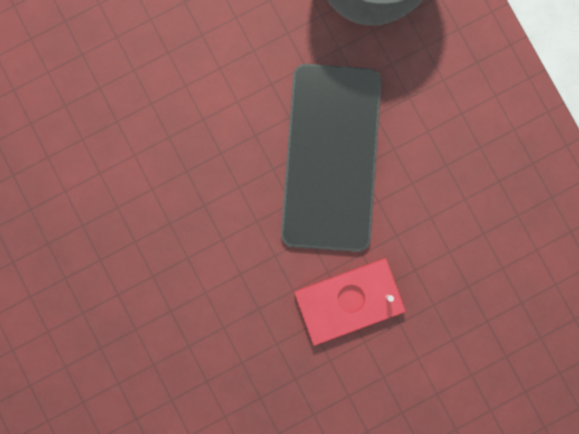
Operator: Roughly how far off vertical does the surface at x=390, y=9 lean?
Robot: approx. 2 deg
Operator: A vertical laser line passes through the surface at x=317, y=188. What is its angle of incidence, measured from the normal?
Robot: approx. 0 deg
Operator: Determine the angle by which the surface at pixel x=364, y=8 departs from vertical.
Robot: approx. 2 deg
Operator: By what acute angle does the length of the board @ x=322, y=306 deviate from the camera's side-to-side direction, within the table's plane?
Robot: approx. 20 deg
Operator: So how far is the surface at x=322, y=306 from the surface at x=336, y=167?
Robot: approx. 12 cm
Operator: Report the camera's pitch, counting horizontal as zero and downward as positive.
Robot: approx. 86 deg
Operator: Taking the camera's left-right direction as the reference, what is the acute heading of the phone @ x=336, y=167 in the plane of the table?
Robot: approx. 86 deg
